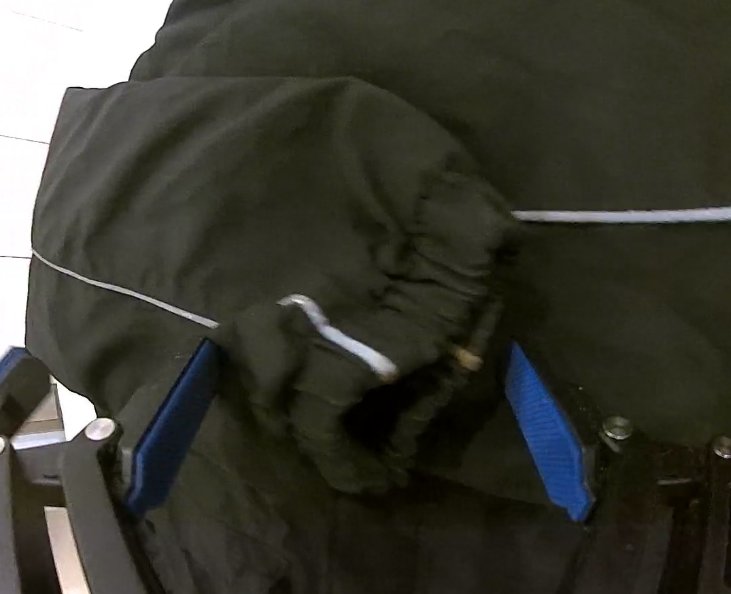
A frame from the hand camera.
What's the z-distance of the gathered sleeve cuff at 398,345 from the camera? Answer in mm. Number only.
96
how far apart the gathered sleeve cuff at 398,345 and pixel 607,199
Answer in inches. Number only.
2.5
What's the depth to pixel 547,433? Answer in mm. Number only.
80
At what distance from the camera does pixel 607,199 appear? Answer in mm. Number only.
91
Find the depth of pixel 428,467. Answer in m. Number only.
0.119
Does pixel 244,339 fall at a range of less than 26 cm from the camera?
yes
